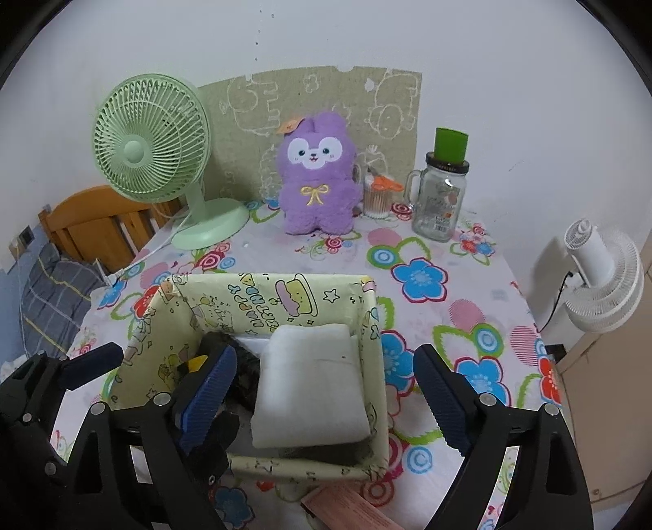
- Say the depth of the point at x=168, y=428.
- Its depth is about 57mm.
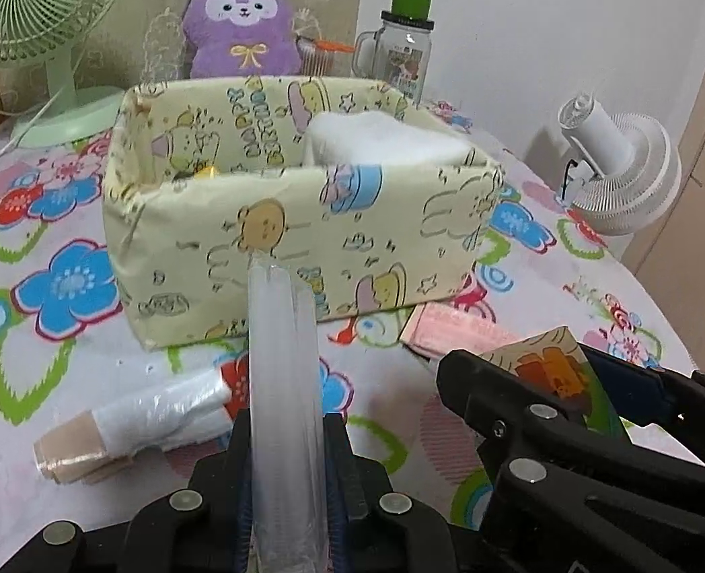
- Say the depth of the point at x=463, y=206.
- Its depth is about 207mm.
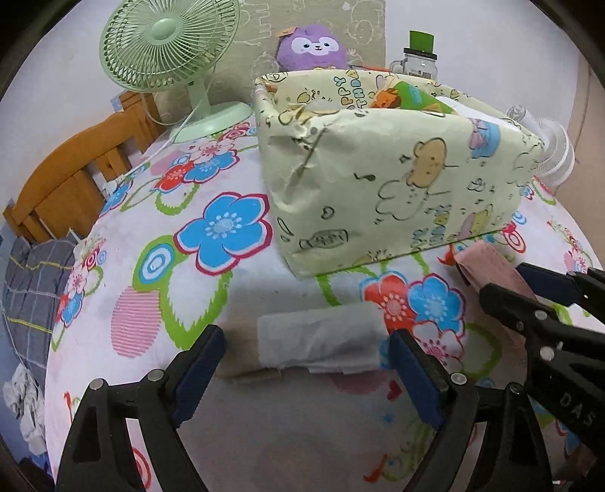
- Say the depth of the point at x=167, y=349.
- Its depth is about 121mm.
